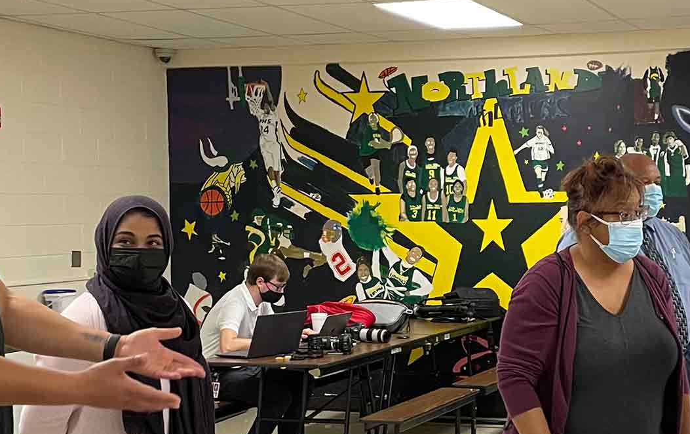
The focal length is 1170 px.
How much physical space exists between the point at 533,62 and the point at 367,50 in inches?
51.4

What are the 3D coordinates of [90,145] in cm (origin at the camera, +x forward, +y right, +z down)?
(880, -180, -51)

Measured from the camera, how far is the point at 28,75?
8171 mm

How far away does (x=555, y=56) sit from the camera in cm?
863

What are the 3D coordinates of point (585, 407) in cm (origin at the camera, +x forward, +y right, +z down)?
(299, 62, 50)

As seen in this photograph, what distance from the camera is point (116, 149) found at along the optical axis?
9118 mm

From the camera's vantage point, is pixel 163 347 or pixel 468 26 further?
pixel 468 26

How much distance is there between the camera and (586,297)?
9.99ft

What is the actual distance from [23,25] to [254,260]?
2.18 m

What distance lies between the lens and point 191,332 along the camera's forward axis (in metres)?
3.08

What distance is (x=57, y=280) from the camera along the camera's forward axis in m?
8.35

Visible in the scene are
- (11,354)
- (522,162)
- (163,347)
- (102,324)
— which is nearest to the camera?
(163,347)

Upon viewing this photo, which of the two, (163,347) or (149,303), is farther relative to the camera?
(149,303)

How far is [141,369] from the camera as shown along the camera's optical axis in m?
2.23

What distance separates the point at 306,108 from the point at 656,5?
10.5 feet

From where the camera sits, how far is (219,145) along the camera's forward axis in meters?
9.69

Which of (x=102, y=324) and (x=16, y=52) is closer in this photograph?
(x=102, y=324)

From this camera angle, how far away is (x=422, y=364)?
8769 mm

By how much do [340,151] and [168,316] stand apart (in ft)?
20.8

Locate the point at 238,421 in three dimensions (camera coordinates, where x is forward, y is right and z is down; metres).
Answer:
(8.72, -0.77, 1.50)

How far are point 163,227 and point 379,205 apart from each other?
6197 mm

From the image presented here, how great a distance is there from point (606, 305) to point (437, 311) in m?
5.59

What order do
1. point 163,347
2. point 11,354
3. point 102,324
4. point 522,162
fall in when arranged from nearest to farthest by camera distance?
point 163,347 < point 102,324 < point 11,354 < point 522,162
